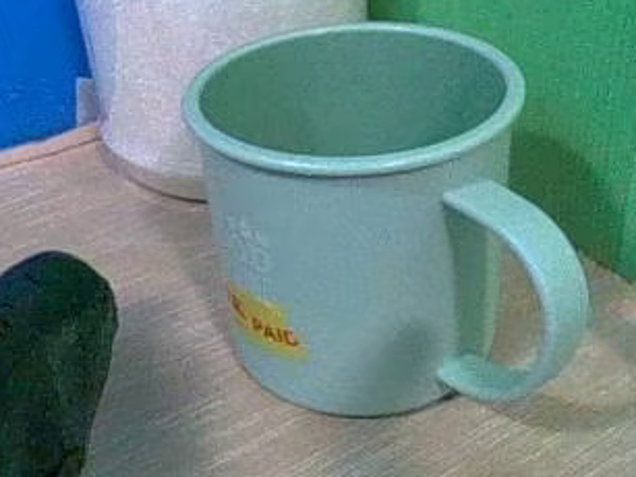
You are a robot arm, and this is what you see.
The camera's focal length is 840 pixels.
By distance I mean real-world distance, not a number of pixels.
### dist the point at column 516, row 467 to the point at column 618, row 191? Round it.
0.09 meters

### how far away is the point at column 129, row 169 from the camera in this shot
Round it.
Somewhere near 0.32 meters.

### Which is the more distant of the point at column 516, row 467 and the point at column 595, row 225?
I'd go with the point at column 595, row 225.

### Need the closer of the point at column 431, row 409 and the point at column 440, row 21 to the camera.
That's the point at column 431, row 409.

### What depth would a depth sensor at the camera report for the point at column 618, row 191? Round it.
I'd say 0.25 meters.

